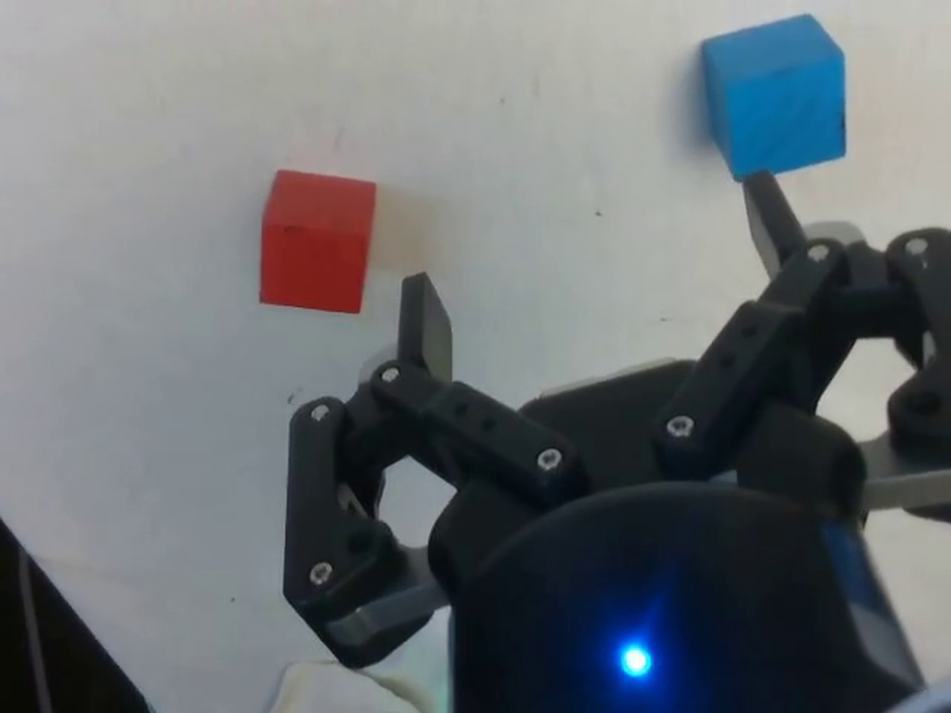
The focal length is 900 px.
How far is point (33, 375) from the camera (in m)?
0.538
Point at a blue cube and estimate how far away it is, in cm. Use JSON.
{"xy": [773, 97], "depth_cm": 38.4}
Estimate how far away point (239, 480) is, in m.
0.599
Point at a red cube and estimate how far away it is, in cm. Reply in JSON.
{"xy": [318, 241], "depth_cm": 42.5}
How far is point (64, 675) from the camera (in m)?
0.656
